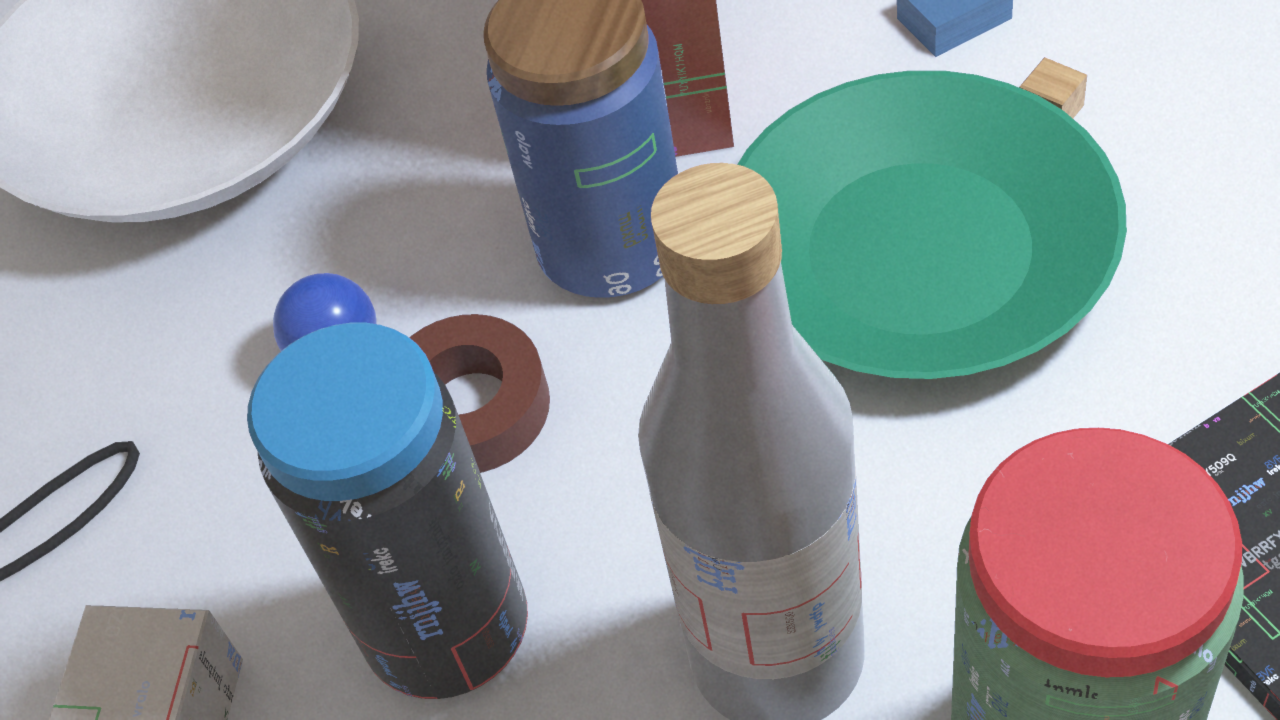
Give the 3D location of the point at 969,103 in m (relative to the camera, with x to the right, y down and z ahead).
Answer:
(0.133, -0.104, 0.713)

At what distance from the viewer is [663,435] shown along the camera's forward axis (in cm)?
47.3

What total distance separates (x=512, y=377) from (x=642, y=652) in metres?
0.12

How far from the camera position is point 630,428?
66.3cm

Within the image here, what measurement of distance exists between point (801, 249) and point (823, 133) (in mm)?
54

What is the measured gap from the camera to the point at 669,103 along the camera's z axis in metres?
0.71

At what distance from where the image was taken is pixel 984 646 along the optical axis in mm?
465

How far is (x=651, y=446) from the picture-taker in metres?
0.48

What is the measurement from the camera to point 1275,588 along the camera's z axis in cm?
58.0

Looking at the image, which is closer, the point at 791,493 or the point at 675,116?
the point at 791,493

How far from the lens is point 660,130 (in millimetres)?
644

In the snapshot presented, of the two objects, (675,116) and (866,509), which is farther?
(675,116)

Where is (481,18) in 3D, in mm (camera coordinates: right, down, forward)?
(-72, -156, 805)

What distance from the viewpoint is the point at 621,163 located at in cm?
63.5

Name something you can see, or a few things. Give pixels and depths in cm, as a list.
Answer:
- jar [389, 507]: 50.5 cm

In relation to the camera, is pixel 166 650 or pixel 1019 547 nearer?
pixel 1019 547

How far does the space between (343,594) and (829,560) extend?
0.15m

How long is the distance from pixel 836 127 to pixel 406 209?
183mm
